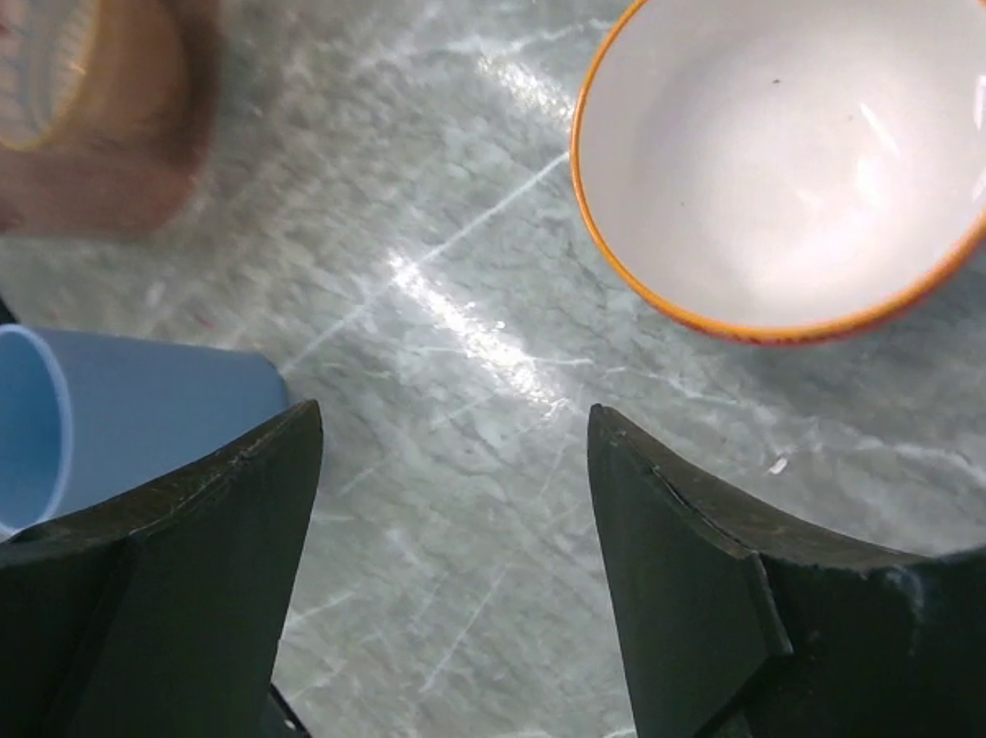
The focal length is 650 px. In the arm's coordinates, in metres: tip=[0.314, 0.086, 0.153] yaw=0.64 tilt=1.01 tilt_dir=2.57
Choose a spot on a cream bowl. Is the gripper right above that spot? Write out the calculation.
Cream bowl: pixel (780, 138)
Going straight down, the gripper lands at: (624, 396)
Offset right in the picture: about 0.063 m
Offset up in the picture: about 0.089 m
Picture right, in the arm's axes = (cos(yaw), sin(yaw)) = (cos(0.64), sin(0.64)) = (0.802, 0.597)
Picture up, in the arm's axes = (-sin(yaw), cos(yaw)) = (-0.597, 0.802)
Move = offset right * picture right + offset up * picture up = 0.063 * (0.802, 0.597) + 0.089 * (-0.597, 0.802) = (-0.003, 0.109) m
Goal = tip + move = (0.314, 0.086) + (-0.003, 0.109) = (0.311, 0.195) m
Distance to move = sqrt((-0.003)^2 + 0.109^2) = 0.109 m
Lined up (within 0.02 m)? 0.109 >= 0.02, so no
